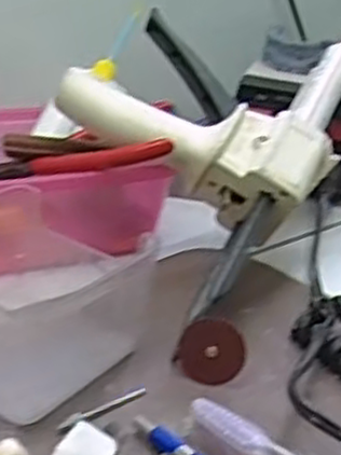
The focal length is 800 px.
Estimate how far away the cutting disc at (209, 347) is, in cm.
38.6
